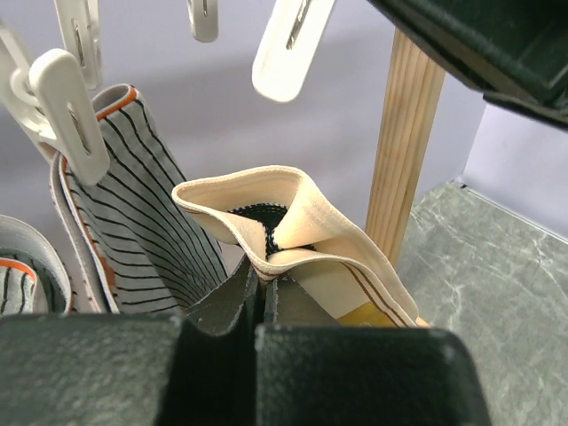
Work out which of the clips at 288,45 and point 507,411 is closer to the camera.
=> clips at 288,45
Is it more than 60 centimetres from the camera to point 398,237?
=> No.
